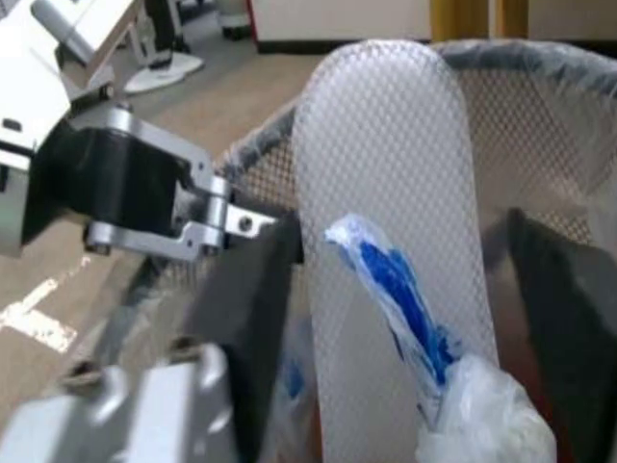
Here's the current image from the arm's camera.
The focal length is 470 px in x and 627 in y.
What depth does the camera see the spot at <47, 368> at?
From the lens, the spot at <47, 368> is about 35.2 in away.
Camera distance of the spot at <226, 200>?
The spot at <226, 200> is at a depth of 8.7 in.
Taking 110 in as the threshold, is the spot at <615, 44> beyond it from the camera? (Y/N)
N
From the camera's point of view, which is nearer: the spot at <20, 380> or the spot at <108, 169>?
Of the spot at <20, 380> and the spot at <108, 169>, the lower depth value goes to the spot at <108, 169>.
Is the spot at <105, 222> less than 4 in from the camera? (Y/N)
N
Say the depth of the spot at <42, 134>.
In camera coordinates, the spot at <42, 134> has a depth of 7.7 in.
